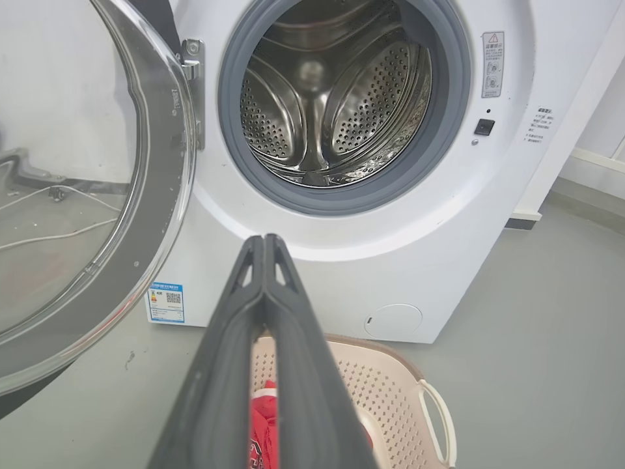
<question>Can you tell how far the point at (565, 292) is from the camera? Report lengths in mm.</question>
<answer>1020</answer>
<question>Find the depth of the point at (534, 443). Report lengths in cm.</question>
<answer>61.9</answer>
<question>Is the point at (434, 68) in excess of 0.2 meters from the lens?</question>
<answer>yep</answer>
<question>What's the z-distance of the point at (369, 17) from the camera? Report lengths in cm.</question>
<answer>69.0</answer>
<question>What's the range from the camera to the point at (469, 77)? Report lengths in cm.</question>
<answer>43.7</answer>
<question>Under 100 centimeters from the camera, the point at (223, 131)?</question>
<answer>yep</answer>
